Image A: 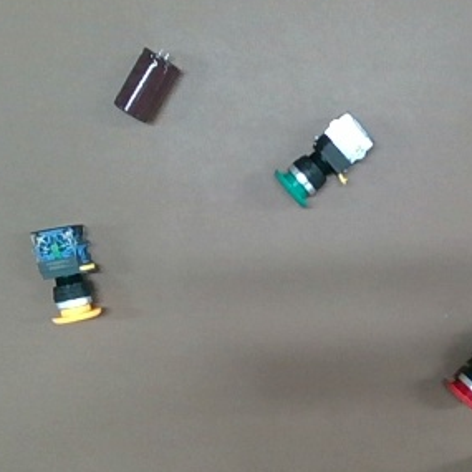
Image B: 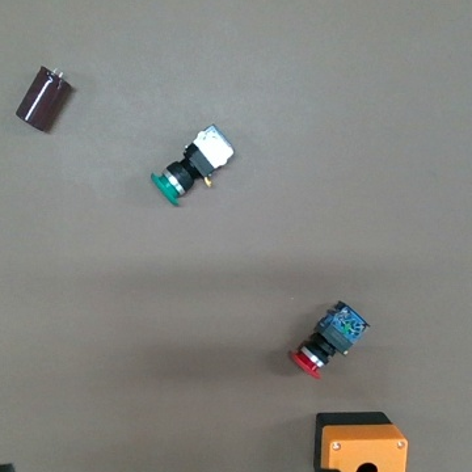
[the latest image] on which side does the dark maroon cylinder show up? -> Left
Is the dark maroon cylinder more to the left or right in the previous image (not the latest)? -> Left
